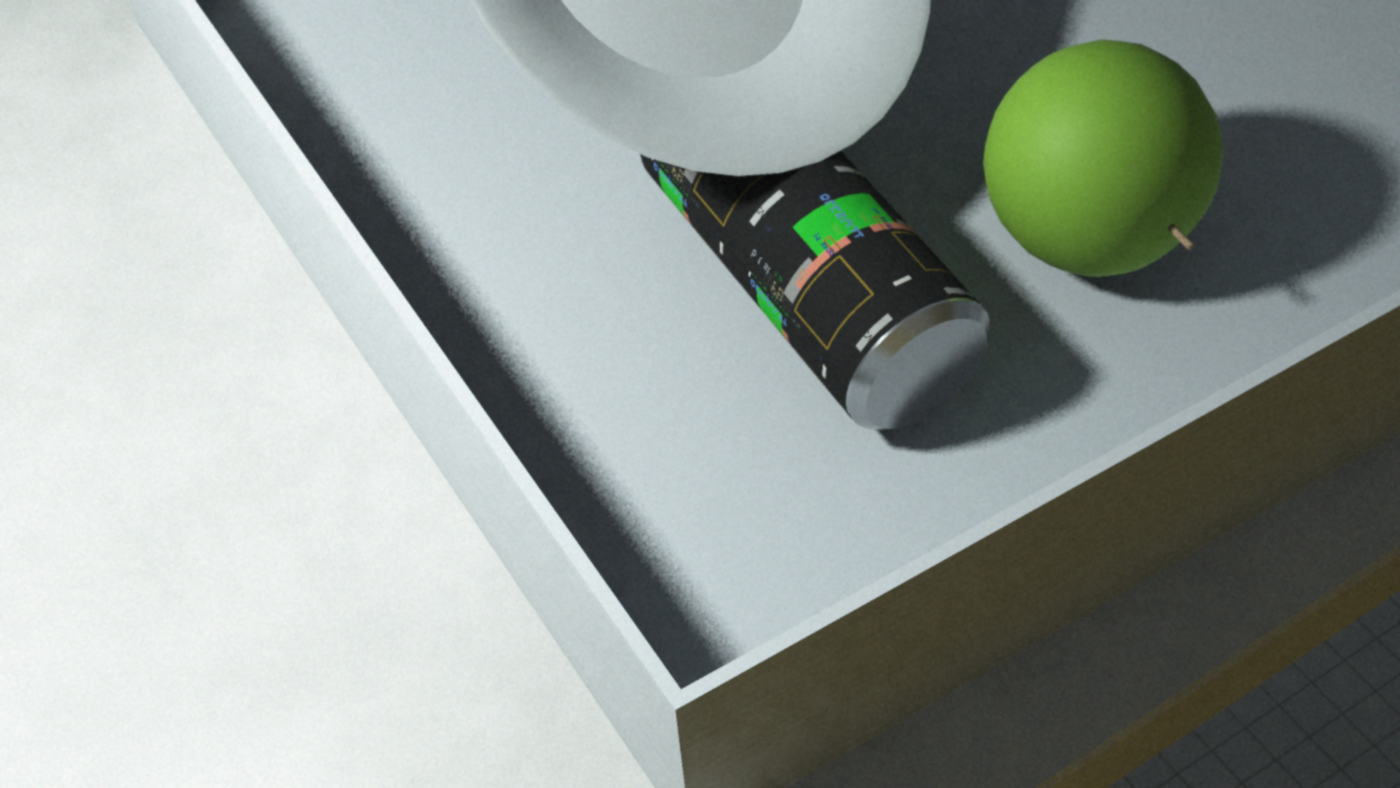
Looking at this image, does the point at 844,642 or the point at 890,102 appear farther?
the point at 890,102

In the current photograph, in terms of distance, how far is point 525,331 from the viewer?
0.78 meters

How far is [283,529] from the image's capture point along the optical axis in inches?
29.28

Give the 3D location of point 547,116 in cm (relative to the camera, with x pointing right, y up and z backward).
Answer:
(-5.4, 9.8, -84.2)

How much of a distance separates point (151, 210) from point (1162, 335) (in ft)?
1.15

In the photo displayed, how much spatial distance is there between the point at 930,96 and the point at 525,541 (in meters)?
0.25

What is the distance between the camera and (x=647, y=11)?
757 millimetres

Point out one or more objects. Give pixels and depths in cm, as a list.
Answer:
- can (840, 283): 72.4 cm

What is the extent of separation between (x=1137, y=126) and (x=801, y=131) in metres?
0.11

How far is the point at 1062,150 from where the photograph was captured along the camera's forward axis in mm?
732

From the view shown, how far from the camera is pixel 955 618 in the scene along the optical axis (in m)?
0.66

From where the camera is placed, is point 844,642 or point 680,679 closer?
point 844,642

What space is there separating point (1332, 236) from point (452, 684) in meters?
0.33

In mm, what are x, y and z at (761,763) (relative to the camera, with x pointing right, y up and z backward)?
(17, -103, -660)

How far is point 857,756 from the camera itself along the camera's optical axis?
685 millimetres

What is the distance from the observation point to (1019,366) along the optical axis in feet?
2.50

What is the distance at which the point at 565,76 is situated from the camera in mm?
721
